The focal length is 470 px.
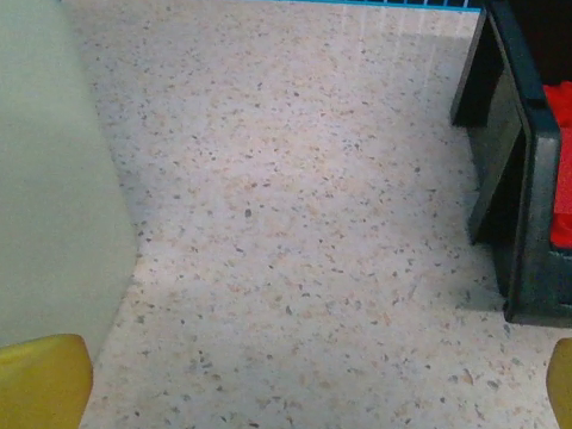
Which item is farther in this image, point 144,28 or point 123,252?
point 144,28

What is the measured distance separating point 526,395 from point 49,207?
6.92 inches

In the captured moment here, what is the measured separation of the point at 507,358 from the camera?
0.179 m

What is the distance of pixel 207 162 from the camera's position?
0.255 metres

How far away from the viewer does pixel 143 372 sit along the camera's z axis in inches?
7.02

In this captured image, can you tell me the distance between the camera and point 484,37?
22.8 cm

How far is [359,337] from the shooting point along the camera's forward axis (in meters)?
0.186

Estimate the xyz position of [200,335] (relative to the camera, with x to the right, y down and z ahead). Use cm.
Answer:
(-3.4, 4.8, 18.8)

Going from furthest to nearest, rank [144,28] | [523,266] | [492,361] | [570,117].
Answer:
[144,28]
[570,117]
[492,361]
[523,266]

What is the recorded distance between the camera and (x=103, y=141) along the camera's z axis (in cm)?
17.4

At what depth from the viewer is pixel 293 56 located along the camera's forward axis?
0.331 meters

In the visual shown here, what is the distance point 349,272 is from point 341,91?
143 mm

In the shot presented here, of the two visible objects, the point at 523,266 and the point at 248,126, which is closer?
the point at 523,266

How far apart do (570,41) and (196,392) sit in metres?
0.263

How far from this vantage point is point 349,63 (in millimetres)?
324

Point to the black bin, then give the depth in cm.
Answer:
(524,207), 15.6 cm

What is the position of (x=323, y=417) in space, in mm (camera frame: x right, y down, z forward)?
(13, 72, 166)

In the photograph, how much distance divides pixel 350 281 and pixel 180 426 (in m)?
0.087
